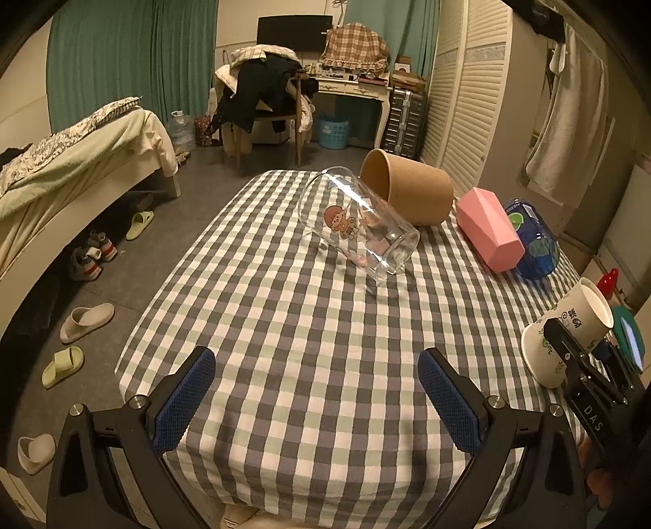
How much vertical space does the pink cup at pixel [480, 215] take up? It stands 5.9 centimetres high.
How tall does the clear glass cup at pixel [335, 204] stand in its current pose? I'd say 6.6 centimetres.
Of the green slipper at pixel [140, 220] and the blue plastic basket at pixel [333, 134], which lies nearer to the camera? The green slipper is the nearer one.
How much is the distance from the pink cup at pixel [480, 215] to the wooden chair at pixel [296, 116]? Close to 163.7 centimetres.
